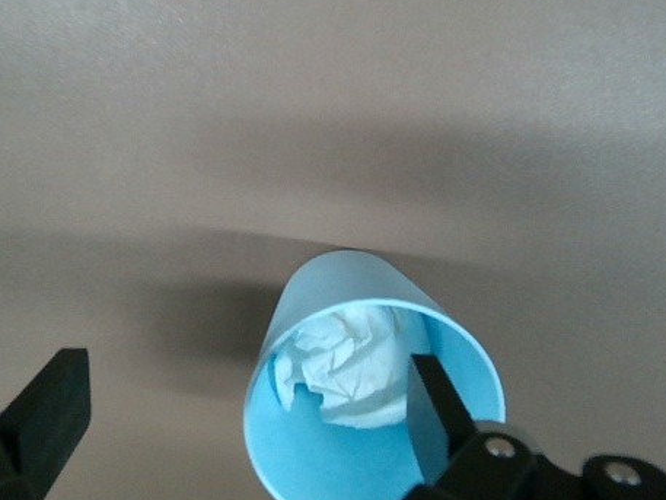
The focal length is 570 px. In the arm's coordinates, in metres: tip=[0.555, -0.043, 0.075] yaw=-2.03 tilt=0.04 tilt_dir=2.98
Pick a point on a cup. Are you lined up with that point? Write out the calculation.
Cup: at (319, 468)
Going straight down, the gripper lands at: (249, 376)
Gap right in the picture ≈ 0.022 m
Gap up in the picture ≈ -0.043 m
Picture right, in the arm's axes = (cos(yaw), sin(yaw)) = (cos(-2.03), sin(-2.03)) = (-0.443, -0.896)
Picture up, in the arm's axes = (-sin(yaw), cos(yaw)) = (0.896, -0.443)
Move = gap right * picture right + gap up * picture up = 0.022 * (-0.443, -0.896) + (-0.043) * (0.896, -0.443) = (-0.048, -0.001) m
Target = tip + move = (0.555, -0.043) + (-0.048, -0.001) = (0.507, -0.044) m
Length of the move = sqrt((-0.048)^2 + (-0.001)^2) = 0.048 m
Lined up (within 0.02 m)? 0.048 >= 0.02, so no
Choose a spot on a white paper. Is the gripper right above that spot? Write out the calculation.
White paper: at (349, 354)
Going straight down, the gripper lands at: (249, 376)
Gap right in the picture ≈ 0.034 m
Gap up in the picture ≈ -0.011 m (measured parallel to the ground, though from here the point appears above the landing spot)
Picture right, in the arm's axes = (cos(yaw), sin(yaw)) = (cos(-2.03), sin(-2.03)) = (-0.443, -0.896)
Picture up, in the arm's axes = (-sin(yaw), cos(yaw)) = (0.896, -0.443)
Move = gap right * picture right + gap up * picture up = 0.034 * (-0.443, -0.896) + (-0.011) * (0.896, -0.443) = (-0.025, -0.026) m
Target = tip + move = (0.555, -0.043) + (-0.025, -0.026) = (0.530, -0.069) m
Length of the move = sqrt((-0.025)^2 + (-0.026)^2) = 0.036 m
Lined up (within 0.02 m)? 0.036 >= 0.02, so no
